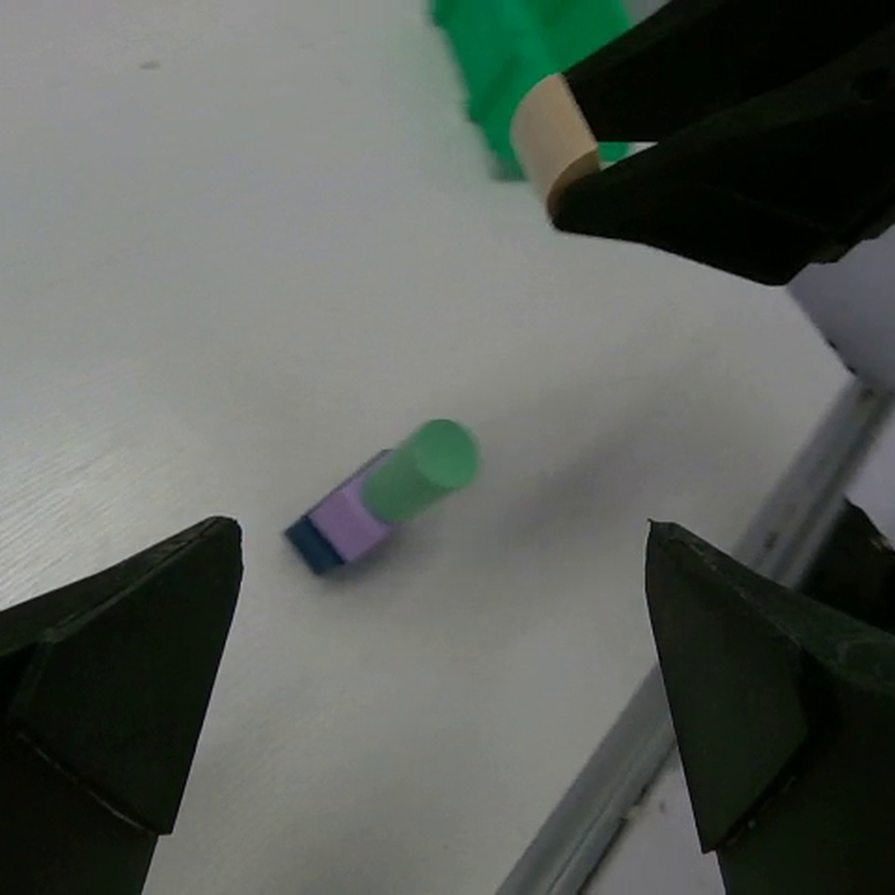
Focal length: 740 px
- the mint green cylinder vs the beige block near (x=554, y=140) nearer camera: the beige block
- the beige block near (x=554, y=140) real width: 22 millimetres
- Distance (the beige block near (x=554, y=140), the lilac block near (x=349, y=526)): 198 millimetres
